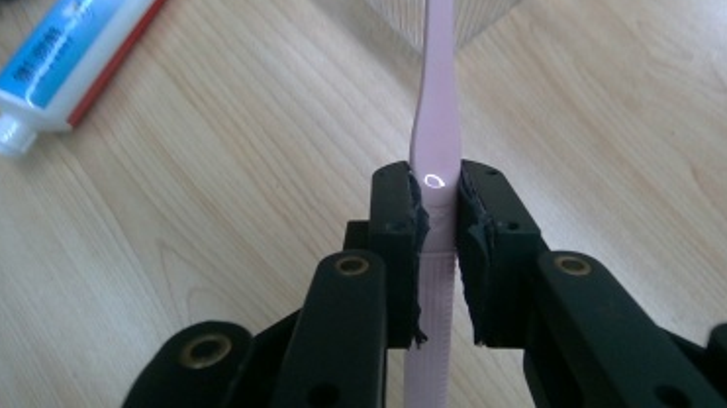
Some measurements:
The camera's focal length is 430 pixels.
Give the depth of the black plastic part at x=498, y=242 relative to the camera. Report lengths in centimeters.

9.2

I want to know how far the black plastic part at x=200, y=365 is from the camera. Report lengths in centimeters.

6.7

